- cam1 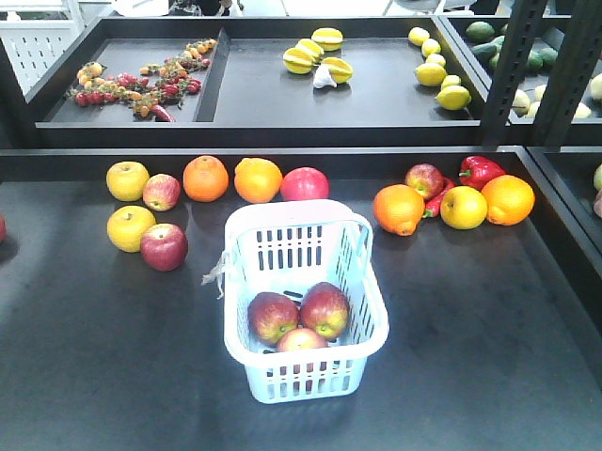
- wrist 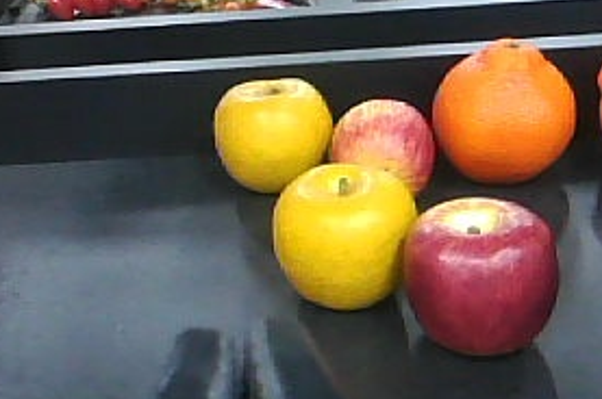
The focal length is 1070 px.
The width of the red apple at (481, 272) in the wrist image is 8 cm.
